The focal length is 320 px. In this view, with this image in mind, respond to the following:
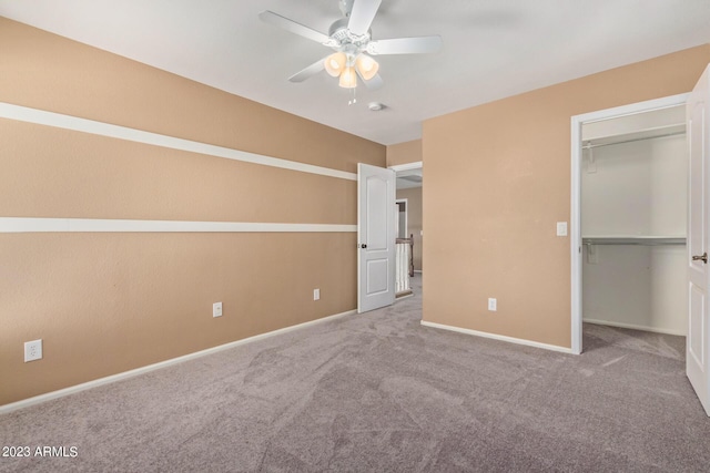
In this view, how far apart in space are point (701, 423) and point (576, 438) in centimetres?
77

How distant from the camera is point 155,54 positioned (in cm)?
244

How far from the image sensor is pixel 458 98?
10.6ft

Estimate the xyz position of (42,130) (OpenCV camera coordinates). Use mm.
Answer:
(-2083, -711, 2135)

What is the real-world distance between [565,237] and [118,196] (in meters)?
3.77

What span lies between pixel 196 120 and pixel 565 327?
3819mm

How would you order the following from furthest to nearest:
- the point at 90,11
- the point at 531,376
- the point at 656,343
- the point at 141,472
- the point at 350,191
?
the point at 350,191, the point at 656,343, the point at 531,376, the point at 90,11, the point at 141,472

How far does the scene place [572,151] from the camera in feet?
9.41

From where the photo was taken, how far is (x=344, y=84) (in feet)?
7.02

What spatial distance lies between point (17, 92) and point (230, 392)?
2401 mm

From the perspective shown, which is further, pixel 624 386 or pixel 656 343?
pixel 656 343

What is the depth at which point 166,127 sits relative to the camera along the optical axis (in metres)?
2.69

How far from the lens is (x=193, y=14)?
6.54 feet

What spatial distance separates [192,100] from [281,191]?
1178 millimetres

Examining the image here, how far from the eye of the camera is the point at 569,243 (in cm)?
289

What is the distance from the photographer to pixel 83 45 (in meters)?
2.29

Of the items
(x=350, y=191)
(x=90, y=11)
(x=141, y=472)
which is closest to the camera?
(x=141, y=472)

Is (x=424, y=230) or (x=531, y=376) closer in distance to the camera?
(x=531, y=376)

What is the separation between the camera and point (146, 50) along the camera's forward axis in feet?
7.80

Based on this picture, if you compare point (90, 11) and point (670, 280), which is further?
point (670, 280)

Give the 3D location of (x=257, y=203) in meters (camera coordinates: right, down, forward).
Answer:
(-1.01, -0.35, 3.33)

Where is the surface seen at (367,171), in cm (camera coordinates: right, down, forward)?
(18, -90, 439)

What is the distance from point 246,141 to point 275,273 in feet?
4.62
